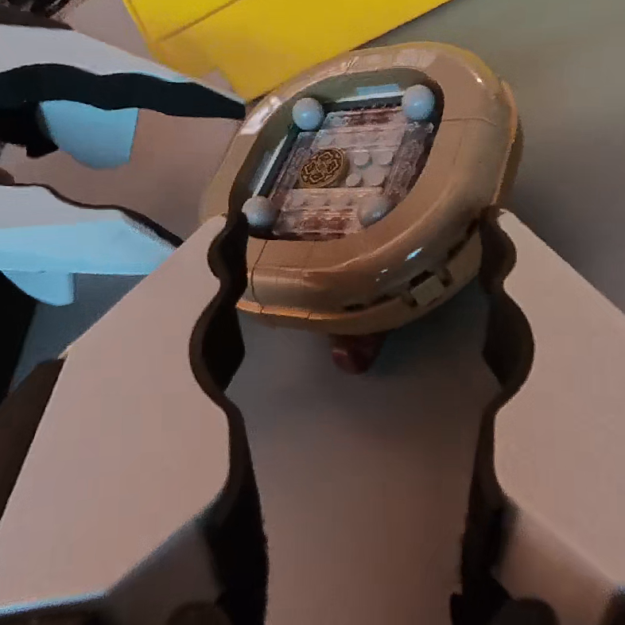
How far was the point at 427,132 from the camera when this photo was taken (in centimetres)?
17.2

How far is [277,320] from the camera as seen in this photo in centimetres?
17.2

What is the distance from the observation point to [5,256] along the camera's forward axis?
19.3 cm

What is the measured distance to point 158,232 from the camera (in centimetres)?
19.7

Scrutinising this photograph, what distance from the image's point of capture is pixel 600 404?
8.1 cm

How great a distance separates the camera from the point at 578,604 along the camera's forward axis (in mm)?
65

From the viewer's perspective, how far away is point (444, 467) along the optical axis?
6.94 inches

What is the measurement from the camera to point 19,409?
8.9 centimetres

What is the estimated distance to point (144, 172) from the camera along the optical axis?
1.098ft
